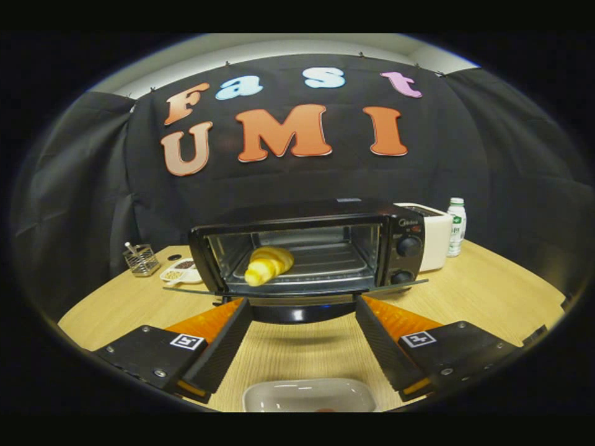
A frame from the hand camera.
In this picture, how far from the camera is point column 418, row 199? 740 mm.
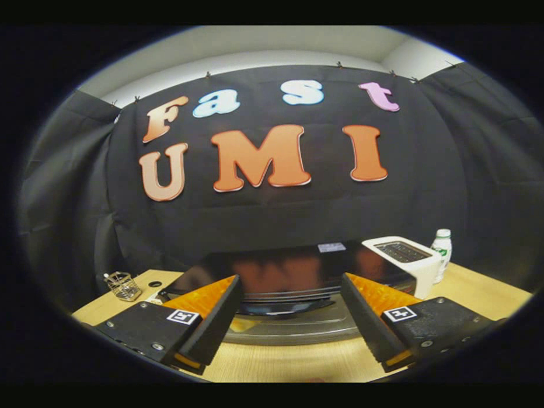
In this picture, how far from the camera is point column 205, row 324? 75 mm.
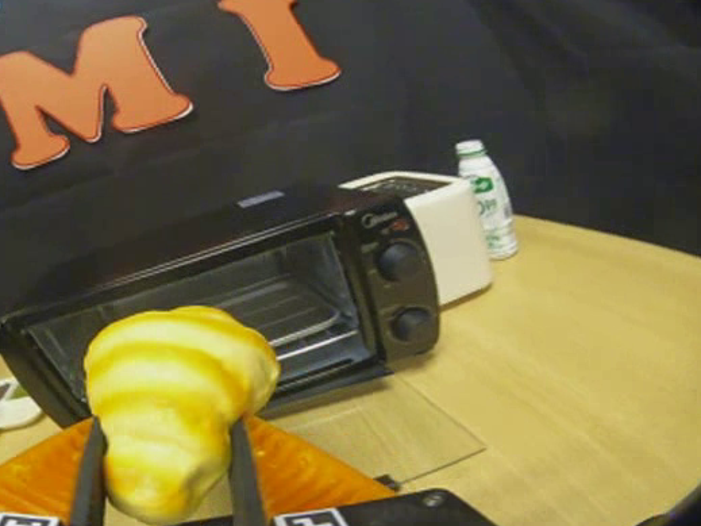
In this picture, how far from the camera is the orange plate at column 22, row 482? 74 mm.
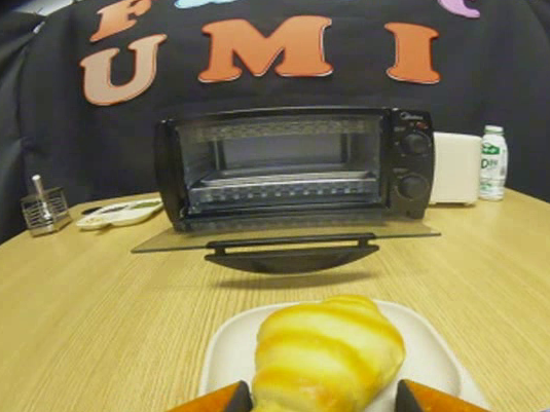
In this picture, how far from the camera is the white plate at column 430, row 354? 174 mm.
